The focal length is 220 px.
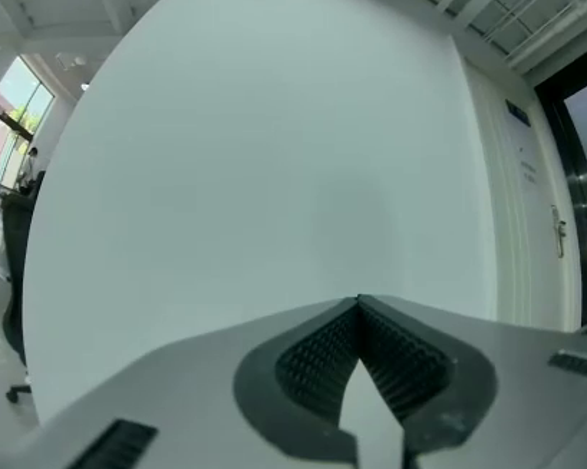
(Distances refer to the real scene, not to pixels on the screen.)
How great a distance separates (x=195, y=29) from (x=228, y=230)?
0.73 meters

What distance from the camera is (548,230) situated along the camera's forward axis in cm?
74.0

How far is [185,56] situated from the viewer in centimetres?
56.4

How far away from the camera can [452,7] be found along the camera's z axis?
0.78m

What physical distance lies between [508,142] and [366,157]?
1.03m

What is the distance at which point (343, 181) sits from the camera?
585mm

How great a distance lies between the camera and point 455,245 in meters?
0.61

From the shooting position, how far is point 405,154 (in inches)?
24.54

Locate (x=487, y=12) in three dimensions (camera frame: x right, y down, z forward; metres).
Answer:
(1.399, -1.728, 0.661)

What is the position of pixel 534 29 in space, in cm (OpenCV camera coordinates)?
(187.7, -165.5, 51.9)

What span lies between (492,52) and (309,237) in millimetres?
2158

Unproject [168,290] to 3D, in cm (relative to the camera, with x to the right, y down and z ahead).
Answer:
(-29.1, 13.4, 50.6)

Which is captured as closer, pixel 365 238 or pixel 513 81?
pixel 365 238

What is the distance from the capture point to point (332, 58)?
63.1cm

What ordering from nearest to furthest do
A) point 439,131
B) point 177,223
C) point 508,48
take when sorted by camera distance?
point 177,223 → point 439,131 → point 508,48

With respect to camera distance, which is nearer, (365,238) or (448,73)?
(365,238)

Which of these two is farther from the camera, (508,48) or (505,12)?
(508,48)

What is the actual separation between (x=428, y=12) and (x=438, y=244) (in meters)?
1.60

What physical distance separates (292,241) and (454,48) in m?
1.45

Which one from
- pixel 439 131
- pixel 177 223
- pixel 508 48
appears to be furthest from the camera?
pixel 508 48

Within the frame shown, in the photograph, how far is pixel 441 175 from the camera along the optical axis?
2.080ft

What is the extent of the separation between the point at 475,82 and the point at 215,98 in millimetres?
1402

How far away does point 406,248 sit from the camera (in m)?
0.59
